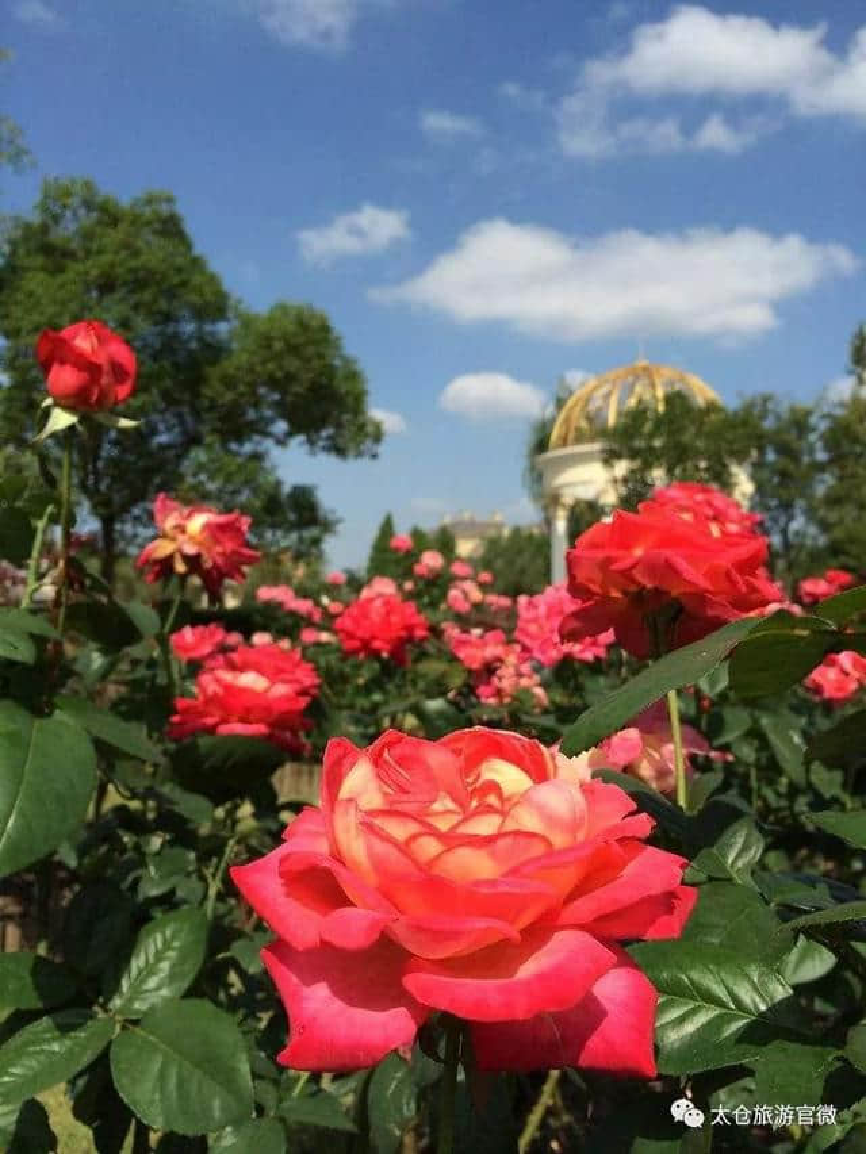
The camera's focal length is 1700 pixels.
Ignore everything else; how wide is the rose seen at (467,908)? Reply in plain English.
My estimate is 11.6 centimetres.
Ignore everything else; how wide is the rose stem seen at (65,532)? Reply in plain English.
My estimate is 0.5 centimetres.
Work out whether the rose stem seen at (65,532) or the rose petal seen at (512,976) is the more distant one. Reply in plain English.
Looks like the rose stem.
